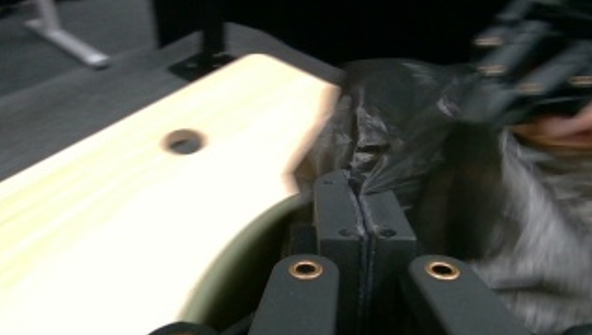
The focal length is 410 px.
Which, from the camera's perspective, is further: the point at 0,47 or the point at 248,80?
the point at 0,47

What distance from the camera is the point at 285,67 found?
659 millimetres

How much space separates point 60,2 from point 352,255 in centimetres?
254.4

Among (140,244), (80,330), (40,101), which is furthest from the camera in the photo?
(40,101)

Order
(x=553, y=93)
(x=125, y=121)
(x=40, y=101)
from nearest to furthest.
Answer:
(x=553, y=93)
(x=125, y=121)
(x=40, y=101)

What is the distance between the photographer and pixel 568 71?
18.8 cm

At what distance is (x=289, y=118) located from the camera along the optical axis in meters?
0.56

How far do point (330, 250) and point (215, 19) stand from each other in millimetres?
1701

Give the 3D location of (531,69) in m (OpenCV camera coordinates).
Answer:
(0.126, -0.052, 0.211)

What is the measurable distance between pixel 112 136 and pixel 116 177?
2.81 inches

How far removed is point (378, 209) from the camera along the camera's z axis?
0.10 m

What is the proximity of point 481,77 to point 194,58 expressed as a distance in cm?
180.5

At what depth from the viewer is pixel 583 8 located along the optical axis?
19.8cm

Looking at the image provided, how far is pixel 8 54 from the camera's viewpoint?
174.0 centimetres

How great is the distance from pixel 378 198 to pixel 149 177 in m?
0.39

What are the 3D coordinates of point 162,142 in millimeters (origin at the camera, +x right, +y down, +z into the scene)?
(-159, -30, 493)

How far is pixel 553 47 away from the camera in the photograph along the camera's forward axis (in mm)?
209

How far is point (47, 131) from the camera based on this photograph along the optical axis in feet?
4.69

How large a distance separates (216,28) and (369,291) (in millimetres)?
1716

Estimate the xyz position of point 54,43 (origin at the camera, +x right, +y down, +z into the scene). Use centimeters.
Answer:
(-106.5, -54.8, 183.7)

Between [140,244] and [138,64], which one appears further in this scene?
[138,64]

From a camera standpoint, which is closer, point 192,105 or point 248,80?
point 192,105

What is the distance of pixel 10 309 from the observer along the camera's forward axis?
0.33 meters
